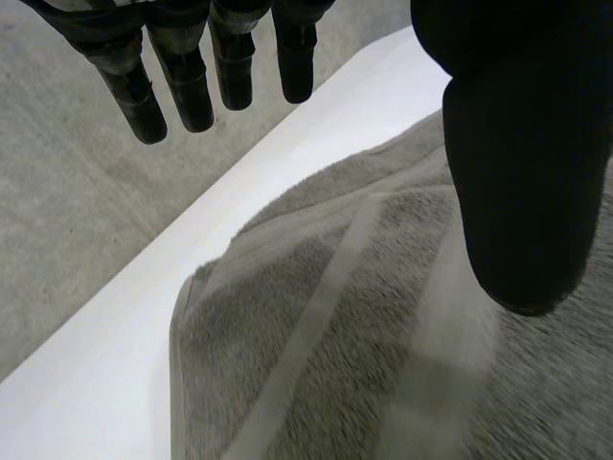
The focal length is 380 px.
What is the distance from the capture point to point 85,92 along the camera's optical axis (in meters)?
0.523

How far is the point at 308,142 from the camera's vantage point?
0.583 m

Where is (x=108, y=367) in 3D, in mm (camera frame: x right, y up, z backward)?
(-180, -122, -338)

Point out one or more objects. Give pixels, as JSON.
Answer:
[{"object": "towel", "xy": [335, 335]}]

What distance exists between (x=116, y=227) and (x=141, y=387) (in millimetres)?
339

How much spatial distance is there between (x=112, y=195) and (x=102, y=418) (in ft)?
1.179

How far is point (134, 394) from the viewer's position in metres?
0.281

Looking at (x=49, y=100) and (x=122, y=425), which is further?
(x=49, y=100)

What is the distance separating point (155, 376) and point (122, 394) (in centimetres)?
3.4

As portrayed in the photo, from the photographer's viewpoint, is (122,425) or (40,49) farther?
(40,49)

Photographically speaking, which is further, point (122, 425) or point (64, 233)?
point (64, 233)

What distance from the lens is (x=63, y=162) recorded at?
0.509 m

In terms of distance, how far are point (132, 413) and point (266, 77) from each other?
625 millimetres

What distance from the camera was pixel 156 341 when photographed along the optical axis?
1.067 feet

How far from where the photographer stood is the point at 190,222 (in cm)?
55.4

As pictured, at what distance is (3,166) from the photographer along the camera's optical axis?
0.468 m

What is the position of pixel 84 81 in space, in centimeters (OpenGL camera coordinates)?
(-31.2, 21.2, -52.2)

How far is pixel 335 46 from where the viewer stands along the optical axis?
2.730ft
